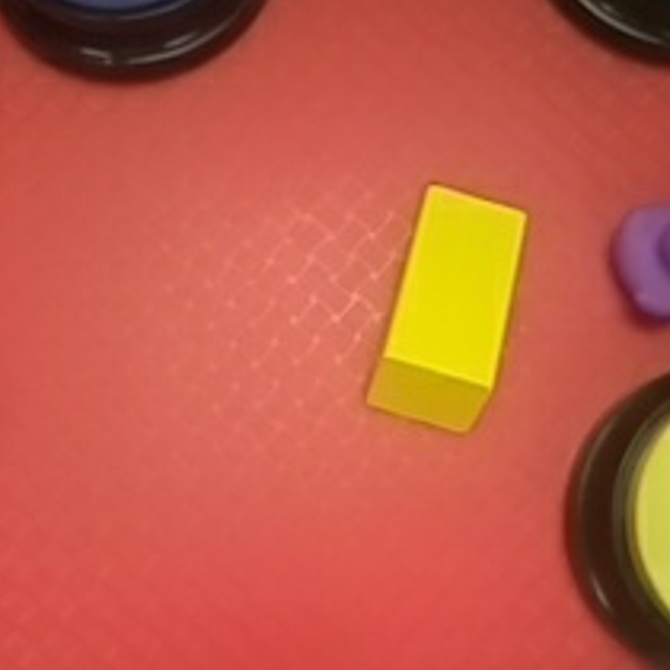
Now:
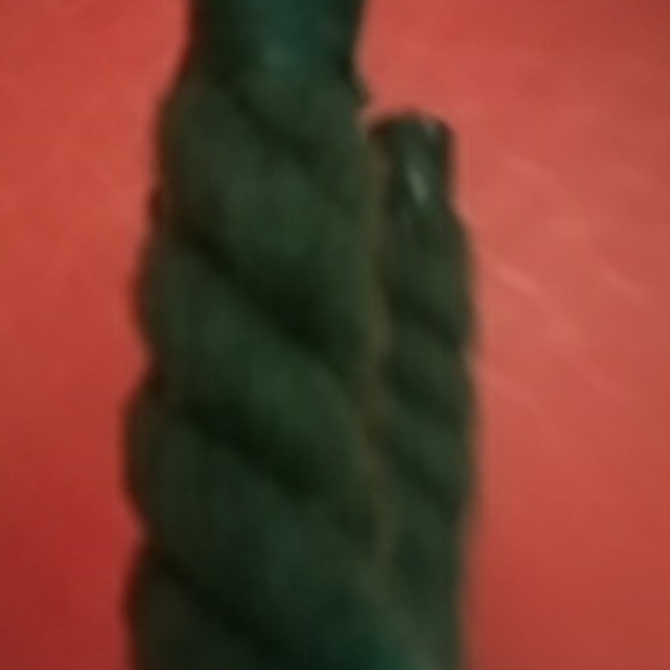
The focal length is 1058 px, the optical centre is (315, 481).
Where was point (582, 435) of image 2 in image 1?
[18, 266]
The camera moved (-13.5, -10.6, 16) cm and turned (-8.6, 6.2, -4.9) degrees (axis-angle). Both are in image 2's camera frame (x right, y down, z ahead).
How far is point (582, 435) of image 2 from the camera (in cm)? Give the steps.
In image 1: (18, 266)
Lens distortion: small
Without the rotation = (18, 266) rotated by (8.6, -6.2, 4.9) degrees = (-99, 50)
Shift in x = -99 - 582 = -681 px
Pixels from centre = -99 - 315 = -414 px
Depth = (focal length × move right - pixels from centre × move ahead) / shift = (1058 × (-13.5) - (-414) × 16) / (-681) = (-14283 - (-6624)) / (-681) = -7659 / (-681) = 11.2 cm
